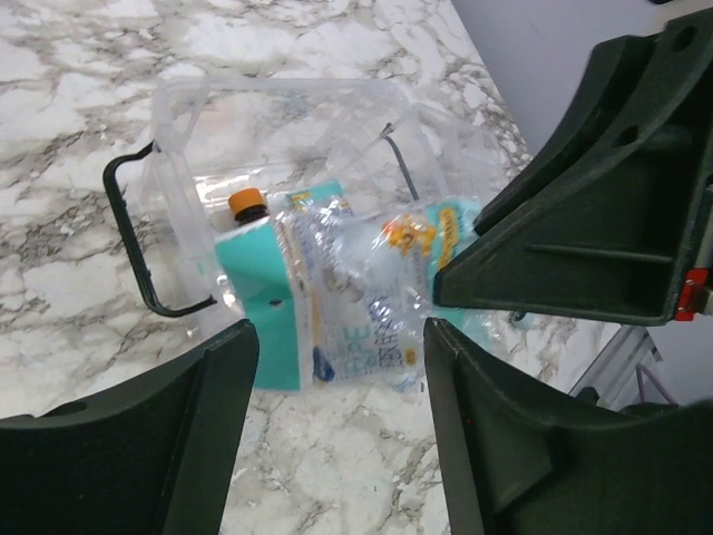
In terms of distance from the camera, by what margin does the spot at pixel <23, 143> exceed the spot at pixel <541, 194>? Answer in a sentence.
In this image, the spot at pixel <23, 143> is behind the spot at pixel <541, 194> by roughly 16.9 cm.
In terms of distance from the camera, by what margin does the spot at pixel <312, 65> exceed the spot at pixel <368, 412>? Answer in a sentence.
In this image, the spot at pixel <312, 65> is behind the spot at pixel <368, 412> by roughly 8.8 cm.
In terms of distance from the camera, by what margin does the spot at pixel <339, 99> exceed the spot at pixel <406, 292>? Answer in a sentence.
In this image, the spot at pixel <339, 99> is behind the spot at pixel <406, 292> by roughly 21.8 cm.
